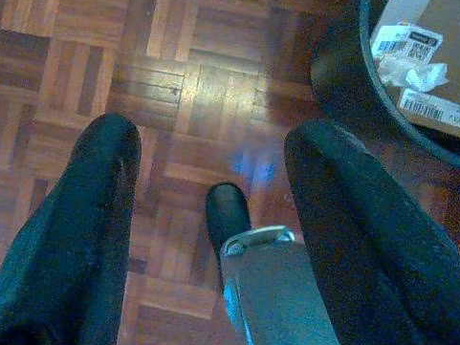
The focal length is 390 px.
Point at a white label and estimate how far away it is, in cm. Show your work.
Position in the image: (431, 107)
Opposite edges: (430, 119), (437, 97)
Span in the image = sqrt((437 - 430)^2 + (119 - 97)^2) = 23 px
Real span: about 2.8 cm
Depth = focal length * real span / span in the image = 390 * 2.8 / 23 = 47.5 cm
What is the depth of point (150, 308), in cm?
66.6
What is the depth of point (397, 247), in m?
0.059
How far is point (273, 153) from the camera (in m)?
0.663
